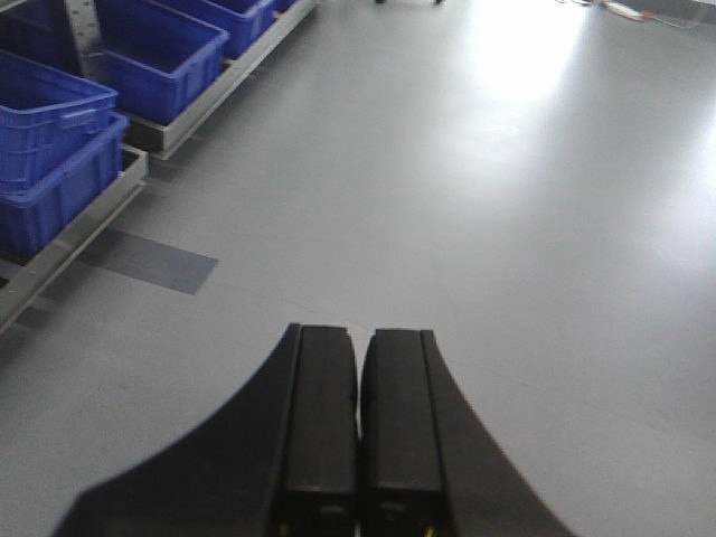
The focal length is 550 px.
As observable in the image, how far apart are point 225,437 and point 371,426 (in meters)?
0.025

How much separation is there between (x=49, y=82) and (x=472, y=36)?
205.5 centimetres

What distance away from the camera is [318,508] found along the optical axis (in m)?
0.082

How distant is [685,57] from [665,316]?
1.863 meters

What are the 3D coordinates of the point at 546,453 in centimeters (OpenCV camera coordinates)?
(41.8, 43.4, 115.4)

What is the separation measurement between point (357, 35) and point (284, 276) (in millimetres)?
1582

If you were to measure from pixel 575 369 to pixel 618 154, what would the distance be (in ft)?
3.341

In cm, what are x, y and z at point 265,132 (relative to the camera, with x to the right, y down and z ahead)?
(-27.6, -39.1, 193.7)

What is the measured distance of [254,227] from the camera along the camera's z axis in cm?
158.0

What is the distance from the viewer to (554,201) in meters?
1.768

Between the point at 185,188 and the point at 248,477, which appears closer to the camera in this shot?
the point at 248,477

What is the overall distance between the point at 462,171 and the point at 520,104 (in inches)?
22.34

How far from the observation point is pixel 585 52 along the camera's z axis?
2660 mm

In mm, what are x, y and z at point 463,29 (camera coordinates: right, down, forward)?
(589, -1063, 2750)

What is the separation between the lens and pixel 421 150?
192.8 centimetres

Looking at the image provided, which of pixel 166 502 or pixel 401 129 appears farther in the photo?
pixel 401 129

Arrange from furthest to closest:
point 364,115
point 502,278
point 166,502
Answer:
point 364,115 > point 502,278 > point 166,502

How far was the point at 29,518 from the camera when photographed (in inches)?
38.45

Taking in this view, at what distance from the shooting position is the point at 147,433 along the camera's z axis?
1125 mm

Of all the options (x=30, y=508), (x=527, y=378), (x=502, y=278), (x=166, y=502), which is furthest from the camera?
(x=502, y=278)

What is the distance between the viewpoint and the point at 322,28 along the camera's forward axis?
263.1 cm

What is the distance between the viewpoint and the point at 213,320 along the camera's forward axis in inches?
52.55

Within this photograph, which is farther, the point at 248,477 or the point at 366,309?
the point at 366,309
